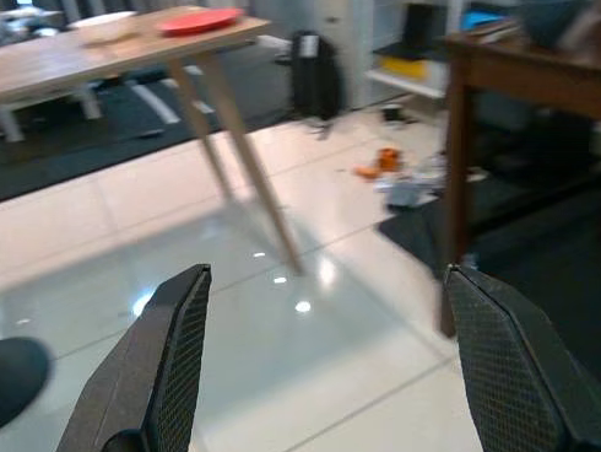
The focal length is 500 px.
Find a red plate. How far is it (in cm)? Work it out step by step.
Location: (205, 20)
Edges: (159, 30), (242, 13)
Size in the image = sqrt((242 - 159)^2 + (30 - 13)^2) = 85 px
True size ≈ 18.1 cm
Depth = focal length * true size / size in the image = 500 * 18.1 / 85 = 106.5 cm
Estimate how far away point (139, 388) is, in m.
0.07
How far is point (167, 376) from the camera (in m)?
0.07
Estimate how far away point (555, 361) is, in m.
0.07
